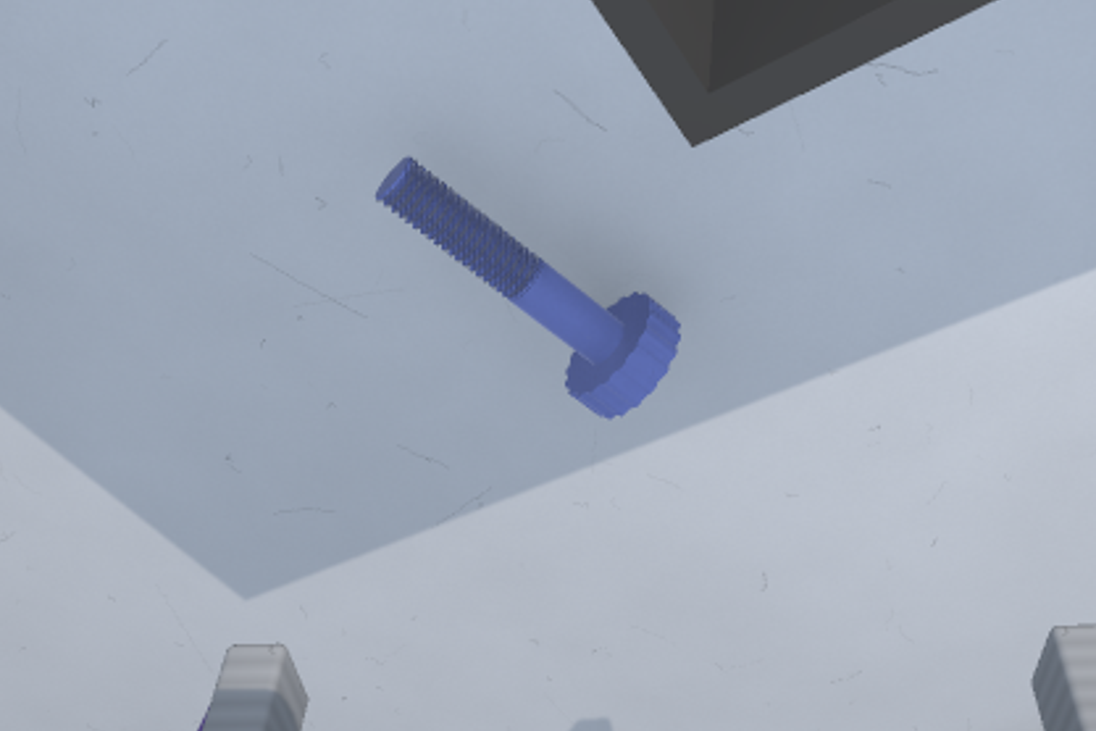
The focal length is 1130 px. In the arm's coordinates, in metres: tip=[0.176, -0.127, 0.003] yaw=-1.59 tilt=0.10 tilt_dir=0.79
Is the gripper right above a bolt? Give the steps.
Bolt: pixel (603, 340)
Spot straight below the gripper: (693, 297)
Gap right in the image ~ -0.013 m
Gap up in the image ~ 0.002 m
Image right, in the arm's axes = (cos(yaw), sin(yaw)) = (cos(-1.59), sin(-1.59)) = (-0.019, -1.000)
Image up, in the arm's axes = (-sin(yaw), cos(yaw)) = (1.000, -0.019)
Move = gap right * image right + gap up * image up = -0.013 * (-0.019, -1.000) + 0.002 * (1.000, -0.019) = (0.002, 0.013) m
Goal = tip + move = (0.176, -0.127) + (0.002, 0.013) = (0.178, -0.114) m
Distance to move = sqrt(0.002**2 + 0.013**2) = 0.013 m
Lined up (within 0.02 m)? 0.013 < 0.02, so yes
